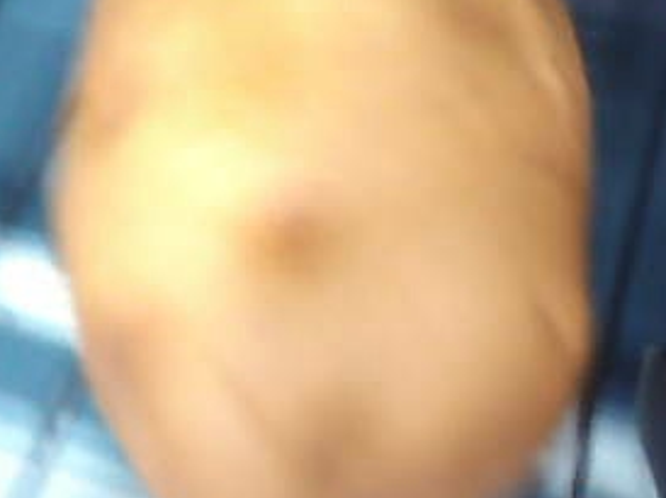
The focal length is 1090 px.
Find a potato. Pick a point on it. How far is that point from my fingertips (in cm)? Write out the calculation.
Where the fingertips would meet: at (283, 375), depth ≈ 13.4 cm
Potato: at (322, 185), depth ≈ 10.9 cm
Forward = object depth - fingertip depth = 10.9 - 13.4 = -2.5 cm
Right of the fingertips ≈ 0.4 cm
Down from the fingertips ≈ -2.4 cm
Straight-line distance = √(forward² + right² + down²) = √((-2.5)² + 0.4² + (-2.4)²) = 3.5 cm
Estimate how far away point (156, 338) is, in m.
0.111
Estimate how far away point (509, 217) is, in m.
0.111
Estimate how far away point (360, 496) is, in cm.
10.8
